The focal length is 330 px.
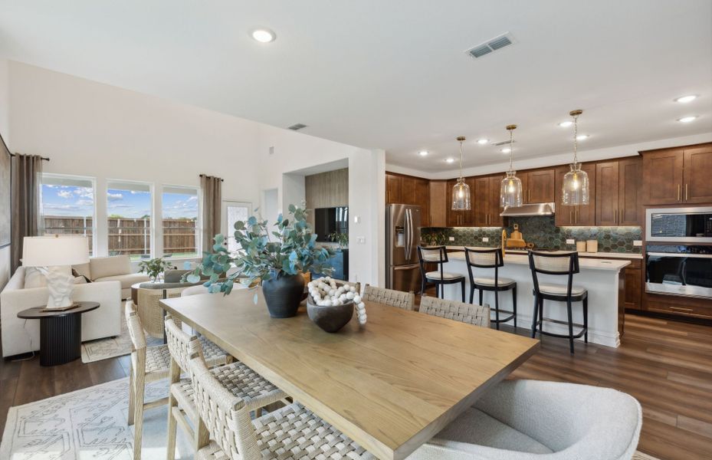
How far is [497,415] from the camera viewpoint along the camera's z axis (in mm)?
1324

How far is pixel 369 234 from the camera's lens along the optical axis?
211 inches

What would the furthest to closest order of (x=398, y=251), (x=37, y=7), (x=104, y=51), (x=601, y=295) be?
(x=398, y=251) → (x=601, y=295) → (x=104, y=51) → (x=37, y=7)

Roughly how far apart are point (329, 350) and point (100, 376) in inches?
108

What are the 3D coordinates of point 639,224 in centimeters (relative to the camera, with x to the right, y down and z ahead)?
(419, -8, 485)

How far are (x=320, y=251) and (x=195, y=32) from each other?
160cm

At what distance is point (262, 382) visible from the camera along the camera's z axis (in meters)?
1.56

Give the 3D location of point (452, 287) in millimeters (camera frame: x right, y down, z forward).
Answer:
(1364, 807, 4637)

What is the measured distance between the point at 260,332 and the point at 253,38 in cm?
184

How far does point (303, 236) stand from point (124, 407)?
1.96 m

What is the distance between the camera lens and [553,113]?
3.58 meters

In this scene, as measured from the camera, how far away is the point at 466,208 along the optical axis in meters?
4.02

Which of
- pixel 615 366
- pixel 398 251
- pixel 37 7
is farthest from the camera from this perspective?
pixel 398 251

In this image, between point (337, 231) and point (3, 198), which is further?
point (337, 231)

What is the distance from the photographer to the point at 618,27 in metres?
1.99

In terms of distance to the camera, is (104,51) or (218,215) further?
(218,215)

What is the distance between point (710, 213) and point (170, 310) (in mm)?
6060

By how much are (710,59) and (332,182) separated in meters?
5.51

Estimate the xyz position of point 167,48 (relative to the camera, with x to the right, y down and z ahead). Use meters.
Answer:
(-1.29, -1.24, 2.25)

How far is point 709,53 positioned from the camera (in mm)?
2318

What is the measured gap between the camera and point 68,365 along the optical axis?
3088mm

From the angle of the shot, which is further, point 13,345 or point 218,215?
point 218,215

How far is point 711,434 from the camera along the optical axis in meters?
2.04
